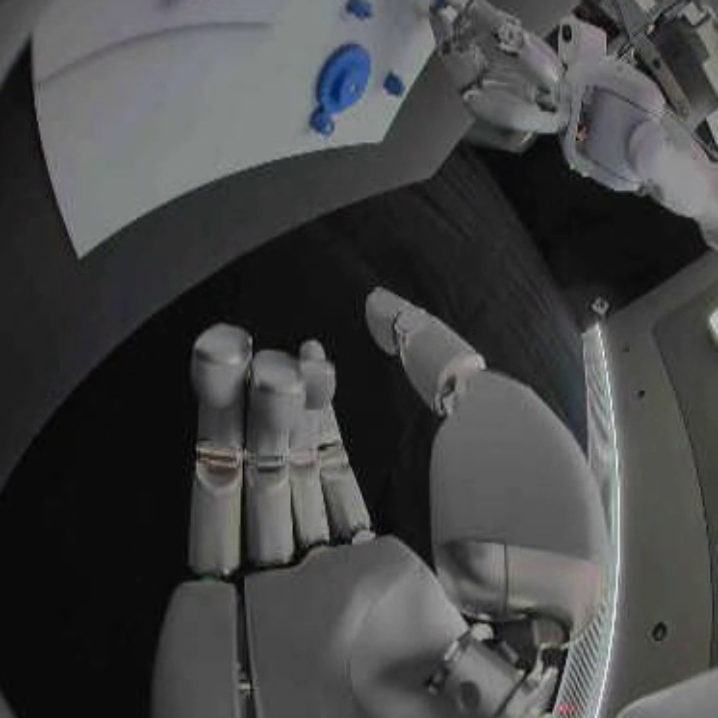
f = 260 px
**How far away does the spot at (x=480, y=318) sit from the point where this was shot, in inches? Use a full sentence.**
The spot at (x=480, y=318) appears at a camera distance of 44.9in.

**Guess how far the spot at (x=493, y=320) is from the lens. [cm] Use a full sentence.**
From the viewpoint of this photo, the spot at (x=493, y=320) is 122.0cm away.

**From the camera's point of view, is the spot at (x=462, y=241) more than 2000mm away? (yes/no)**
No.

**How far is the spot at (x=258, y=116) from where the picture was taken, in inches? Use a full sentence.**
Seen from the camera, the spot at (x=258, y=116) lies at a depth of 6.8in.

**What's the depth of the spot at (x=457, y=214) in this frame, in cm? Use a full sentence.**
Seen from the camera, the spot at (x=457, y=214) lies at a depth of 141.5cm.

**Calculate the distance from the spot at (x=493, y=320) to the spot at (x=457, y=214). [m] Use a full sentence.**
The distance from the spot at (x=493, y=320) to the spot at (x=457, y=214) is 0.582m.

